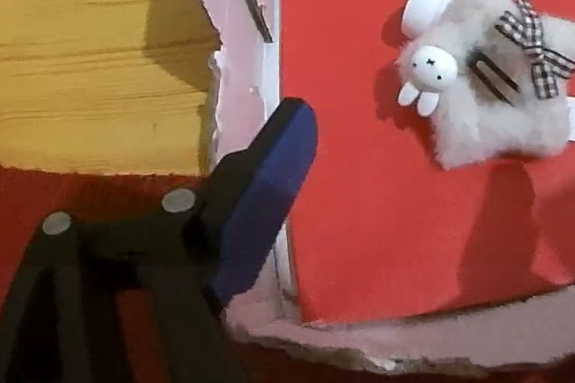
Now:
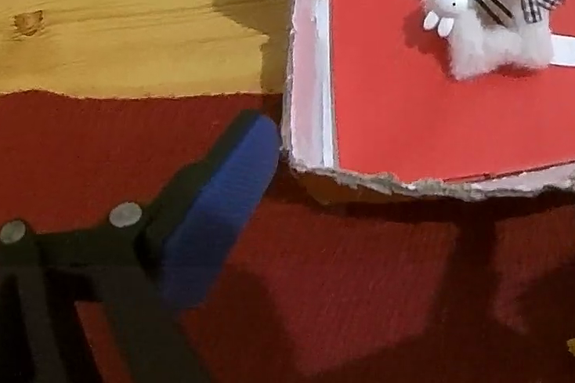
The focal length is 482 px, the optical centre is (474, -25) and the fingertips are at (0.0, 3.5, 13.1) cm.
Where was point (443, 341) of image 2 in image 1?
out of view
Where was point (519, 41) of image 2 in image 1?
[528, 122]
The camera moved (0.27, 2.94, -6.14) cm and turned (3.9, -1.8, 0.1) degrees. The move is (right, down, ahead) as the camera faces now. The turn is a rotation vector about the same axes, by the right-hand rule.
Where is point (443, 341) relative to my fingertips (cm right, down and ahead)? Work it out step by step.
Match in image 1: out of view, so can't triangulate
Depth ≈ 13.8 cm
Right of the camera ≈ -1.2 cm
Down from the camera ≈ 13.4 cm
From the fingertips = (right, down, depth) - fingertips = (-1.2, 13.4, 13.8) - (0.0, 3.5, 13.1) = (-1.2, 9.9, 0.7) cm
Between the fingers? no
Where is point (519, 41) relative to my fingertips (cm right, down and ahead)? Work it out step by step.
Match in image 1: (528, 122)
Lens distortion: small
Without the rotation = (528, 122) rotated by (-3.9, 1.8, -0.1) degrees = (545, 159)
Parallax in y = 159 - 41 = 118 px
Pixels from centre = 159 - (-25) = 184 px
Depth = (focal length * move down - pixels from centre * move ahead) / parallax = (482 * 2.94 - 184 * (-6.14)) / 118 = (1417.08 - (-1129.76)) / 118 = 2546.84 / 118 = 21.6 cm
Right of the camera = (x - centre x) * depth / focal length = (519 - 474) * 21.6 / 482 = 2.0 cm
Down from the camera = (y - centre y) * depth / focal length = (41 - (-25)) * 21.6 / 482 = 3.0 cm
From the fingertips = (right, down, depth) - fingertips = (2.0, 3.0, 21.6) - (0.0, 3.5, 13.1) = (2.0, -0.5, 8.5) cm
Between the fingers? no
